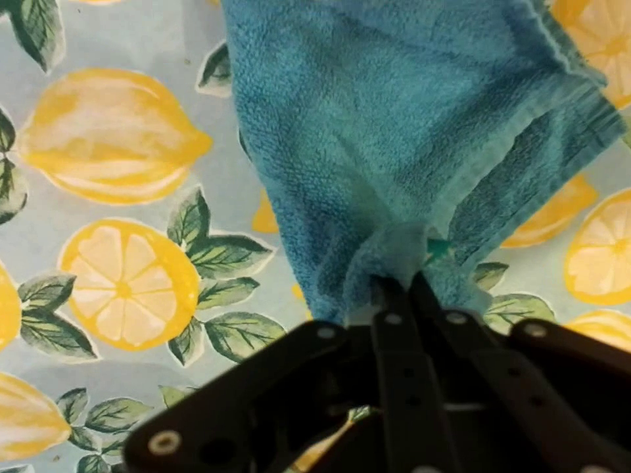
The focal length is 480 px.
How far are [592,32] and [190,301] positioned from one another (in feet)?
0.836

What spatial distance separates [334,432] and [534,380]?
0.166 feet

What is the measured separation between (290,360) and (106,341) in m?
0.212

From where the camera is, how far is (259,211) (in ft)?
0.850

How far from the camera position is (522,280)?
0.960ft

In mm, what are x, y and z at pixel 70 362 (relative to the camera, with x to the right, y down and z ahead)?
(-146, 75, 285)

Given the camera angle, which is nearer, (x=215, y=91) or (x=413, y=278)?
(x=413, y=278)

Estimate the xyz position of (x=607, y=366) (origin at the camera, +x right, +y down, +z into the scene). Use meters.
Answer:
(0.063, 0.028, 0.105)

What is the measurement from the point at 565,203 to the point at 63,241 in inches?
10.97

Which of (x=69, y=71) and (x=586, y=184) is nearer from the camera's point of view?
(x=69, y=71)

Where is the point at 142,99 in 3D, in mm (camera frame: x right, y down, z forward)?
(-83, -66, 233)

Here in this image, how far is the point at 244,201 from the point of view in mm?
257

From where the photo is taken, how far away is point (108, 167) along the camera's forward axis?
0.798 ft

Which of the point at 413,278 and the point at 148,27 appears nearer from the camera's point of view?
the point at 413,278

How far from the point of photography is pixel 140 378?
0.965ft

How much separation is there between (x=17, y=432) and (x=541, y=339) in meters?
0.319

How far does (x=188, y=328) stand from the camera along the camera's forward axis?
284 millimetres

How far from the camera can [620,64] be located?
25.0 cm

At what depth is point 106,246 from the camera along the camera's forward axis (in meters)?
0.259

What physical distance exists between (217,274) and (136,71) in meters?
0.112

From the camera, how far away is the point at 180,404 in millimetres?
95

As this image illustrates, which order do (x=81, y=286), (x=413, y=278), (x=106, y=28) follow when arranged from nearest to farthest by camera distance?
(x=413, y=278) → (x=106, y=28) → (x=81, y=286)

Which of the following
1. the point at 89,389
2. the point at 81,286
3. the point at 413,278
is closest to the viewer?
the point at 413,278
